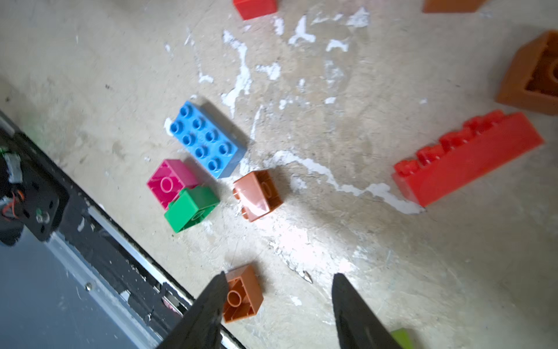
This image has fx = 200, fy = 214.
Sorting the orange-brown brick at [241, 297] and the long red brick at [468, 160] by pixel x in ascending order, which comes first, the long red brick at [468, 160] or the orange-brown brick at [241, 297]? Answer: The orange-brown brick.
Laying a cloth over one half of the frame, right or left, which half leaves the long red brick at [468, 160] covered? Answer: Right.
A rangefinder aimed at the long red brick at [468, 160] accidentally measured the orange-brown brick at [241, 297] instead. Is the resulting reading for the long red brick at [468, 160] too low or too high? Answer: Too high.
